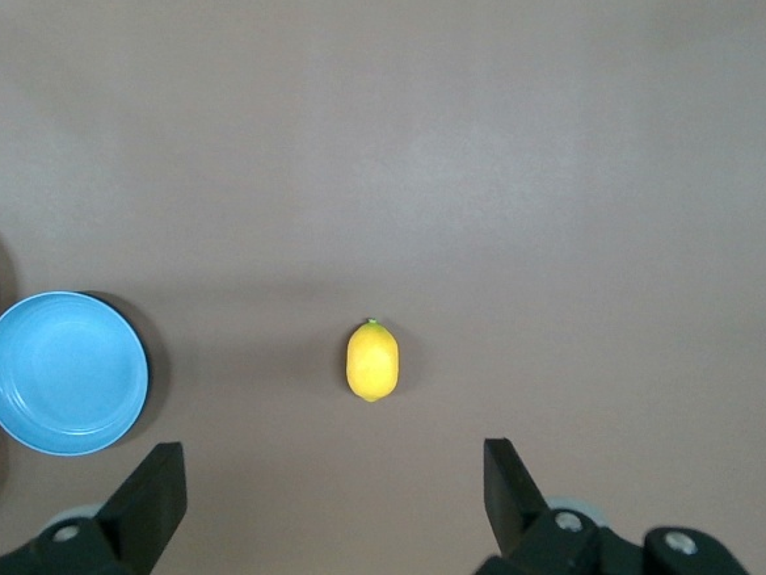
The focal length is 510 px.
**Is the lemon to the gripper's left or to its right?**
Right for the lemon.

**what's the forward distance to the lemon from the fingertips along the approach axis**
Around 15.2 inches to go.

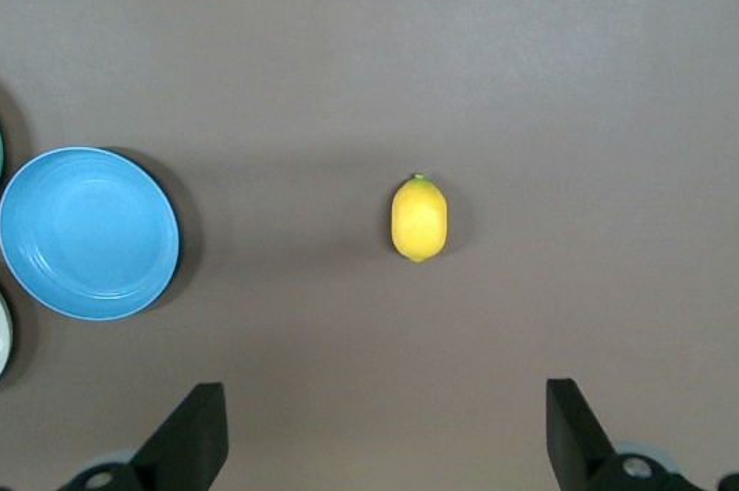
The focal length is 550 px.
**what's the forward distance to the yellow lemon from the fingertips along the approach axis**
Around 15.4 inches to go.

